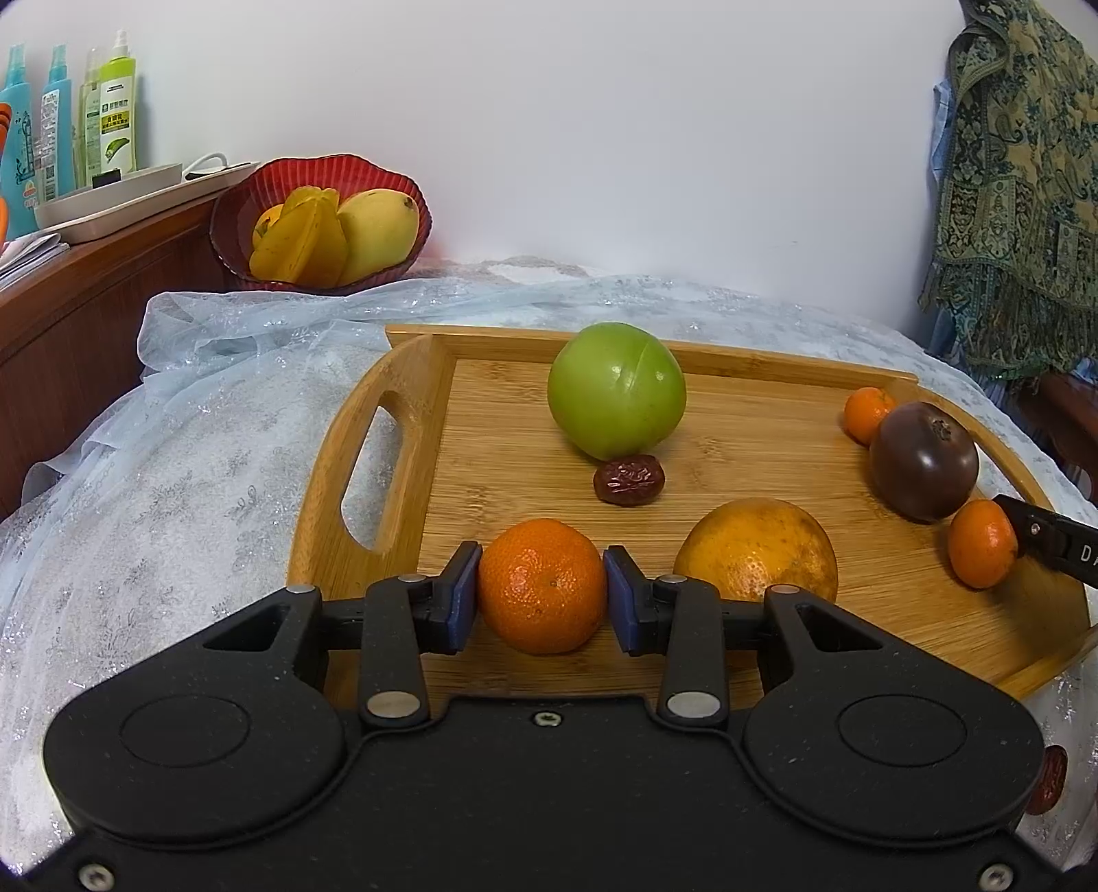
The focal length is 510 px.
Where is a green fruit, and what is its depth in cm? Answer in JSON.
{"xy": [616, 390], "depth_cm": 20.3}
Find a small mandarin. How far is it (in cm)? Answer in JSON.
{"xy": [543, 584], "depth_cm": 14.0}
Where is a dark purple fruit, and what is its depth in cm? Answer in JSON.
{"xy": [924, 460], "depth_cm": 19.8}
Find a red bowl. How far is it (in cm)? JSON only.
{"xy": [234, 206], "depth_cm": 40.1}
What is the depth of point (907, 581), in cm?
18.3
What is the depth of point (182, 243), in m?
0.359
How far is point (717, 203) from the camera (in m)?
0.578
